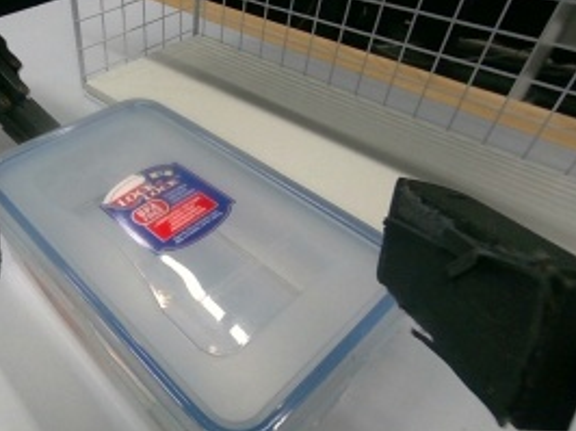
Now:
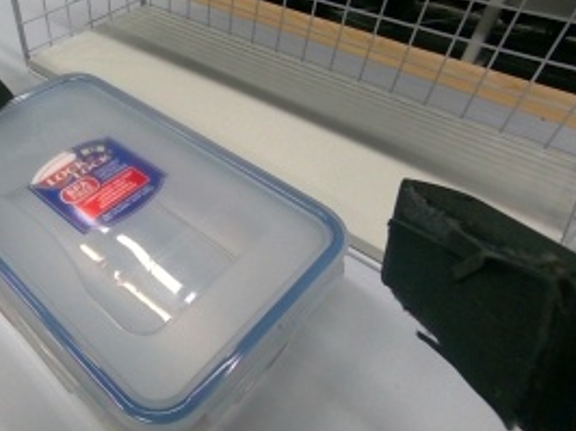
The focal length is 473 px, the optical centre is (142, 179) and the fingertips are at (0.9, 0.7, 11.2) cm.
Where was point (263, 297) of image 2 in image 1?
[337, 329]
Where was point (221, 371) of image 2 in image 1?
[295, 399]
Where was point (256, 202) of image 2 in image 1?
[323, 234]
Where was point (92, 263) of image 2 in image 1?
[164, 282]
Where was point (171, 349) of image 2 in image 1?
[245, 373]
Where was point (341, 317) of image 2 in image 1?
[407, 355]
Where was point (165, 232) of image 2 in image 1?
[233, 259]
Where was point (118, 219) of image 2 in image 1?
[188, 242]
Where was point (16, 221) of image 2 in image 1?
[87, 238]
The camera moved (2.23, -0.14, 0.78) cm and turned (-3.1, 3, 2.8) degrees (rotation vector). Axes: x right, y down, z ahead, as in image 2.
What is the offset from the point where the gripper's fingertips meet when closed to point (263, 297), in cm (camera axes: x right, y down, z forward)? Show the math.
In image 1: (337, 329)
Lens distortion: small
Corrected for the turn = (337, 329) rotated by (3.1, -3, -2.8) degrees = (312, 290)
Parallax in x = 312 − 263 = 49 px
Pixels from centre = 312 − 142 = 170 px
Depth = (focal length × move right − pixels from centre × move ahead) ÷ parallax = (473 × 2.23 − 170 × 0.78) ÷ 49 = (1054.79 − 132.6) ÷ 49 = 922.19 ÷ 49 = 18.8 cm
Right of the camera = (x − centre x) × depth ÷ focal length = (263 − 142) × 18.8 ÷ 473 = 4.8 cm
Down from the camera = (y − centre y) × depth ÷ focal length = (297 − 179) × 18.8 ÷ 473 = 4.7 cm
From the fingertips = (right, down, depth) − fingertips = (4.8, 4.7, 18.8) − (0.9, 0.7, 11.2) = (3.9, 4.0, 7.6) cm
Between the fingers? no
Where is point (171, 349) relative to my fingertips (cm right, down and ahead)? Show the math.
In image 1: (245, 373)
Lens distortion: small
Corrected for the turn = (245, 373) rotated by (3.1, -3, -2.8) degrees = (226, 337)
Parallax in x = 226 − 171 = 55 px
Pixels from centre = 226 − 142 = 84 px
Depth = (focal length × move right − pixels from centre × move ahead) ÷ parallax = (473 × 2.23 − 84 × 0.78) ÷ 55 = (1054.79 − 65.52) ÷ 55 = 989.27 ÷ 55 = 18.0 cm
Right of the camera = (x − centre x) × depth ÷ focal length = (171 − 142) × 18.0 ÷ 473 = 1.1 cm
Down from the camera = (y − centre y) × depth ÷ focal length = (349 − 179) × 18.0 ÷ 473 = 6.5 cm
From the fingertips = (right, down, depth) − fingertips = (1.1, 6.5, 18.0) − (0.9, 0.7, 11.2) = (0.2, 5.8, 6.8) cm
Between the fingers? no
